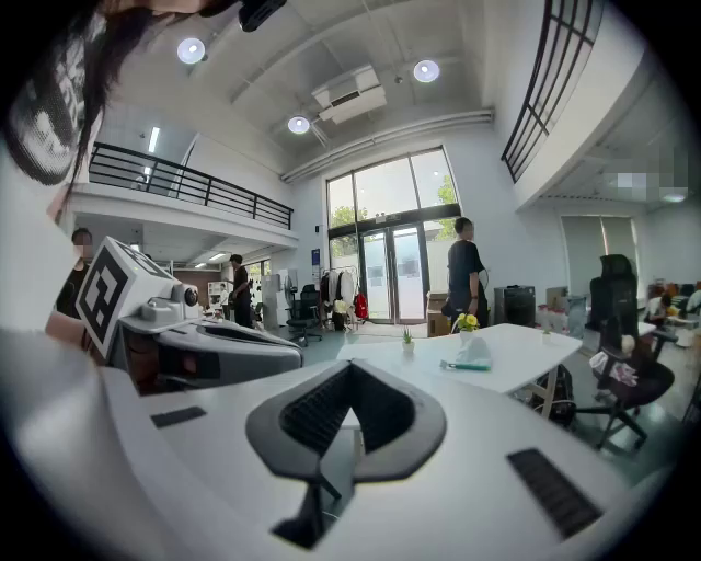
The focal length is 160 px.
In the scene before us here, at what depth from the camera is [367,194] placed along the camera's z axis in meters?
4.181

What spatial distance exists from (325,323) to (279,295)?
5.092 feet

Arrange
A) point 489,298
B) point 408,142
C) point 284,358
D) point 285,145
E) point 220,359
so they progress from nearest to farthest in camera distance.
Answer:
1. point 220,359
2. point 284,358
3. point 489,298
4. point 408,142
5. point 285,145

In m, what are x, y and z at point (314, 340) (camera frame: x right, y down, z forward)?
(-0.716, 1.282, 3.197)

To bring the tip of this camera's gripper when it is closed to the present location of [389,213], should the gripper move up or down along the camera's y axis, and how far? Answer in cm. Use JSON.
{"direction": "up", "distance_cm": 165.8}

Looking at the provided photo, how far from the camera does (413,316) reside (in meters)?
3.720

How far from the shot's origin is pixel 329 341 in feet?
10.224

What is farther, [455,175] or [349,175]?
[349,175]

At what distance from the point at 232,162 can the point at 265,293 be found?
367.2 centimetres

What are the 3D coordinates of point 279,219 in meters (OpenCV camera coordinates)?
(-2.081, -1.711, 4.526)

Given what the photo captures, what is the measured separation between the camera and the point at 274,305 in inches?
169.92

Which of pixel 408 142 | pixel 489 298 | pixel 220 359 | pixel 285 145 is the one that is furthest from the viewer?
pixel 285 145

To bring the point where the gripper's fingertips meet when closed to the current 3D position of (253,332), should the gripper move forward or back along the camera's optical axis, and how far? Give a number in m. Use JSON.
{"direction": "forward", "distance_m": 0.035}

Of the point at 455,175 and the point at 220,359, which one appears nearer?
the point at 220,359

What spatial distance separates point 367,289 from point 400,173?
317.8 centimetres

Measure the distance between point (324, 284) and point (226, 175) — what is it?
3.675 metres

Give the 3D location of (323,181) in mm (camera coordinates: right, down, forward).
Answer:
(-797, -2900, 4534)

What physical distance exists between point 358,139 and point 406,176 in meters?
1.568

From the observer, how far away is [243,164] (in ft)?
11.218

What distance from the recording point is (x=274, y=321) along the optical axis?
4207 mm

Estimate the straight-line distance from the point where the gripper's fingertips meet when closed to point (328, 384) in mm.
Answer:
28

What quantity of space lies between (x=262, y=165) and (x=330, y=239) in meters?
3.009

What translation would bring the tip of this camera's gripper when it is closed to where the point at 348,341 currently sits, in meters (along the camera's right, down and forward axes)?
(-0.017, 1.194, 2.978)

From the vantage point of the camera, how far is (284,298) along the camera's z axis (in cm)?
429.8

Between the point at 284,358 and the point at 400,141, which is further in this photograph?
the point at 400,141

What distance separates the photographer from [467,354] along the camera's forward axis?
56.3cm

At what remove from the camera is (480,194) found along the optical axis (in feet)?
8.973
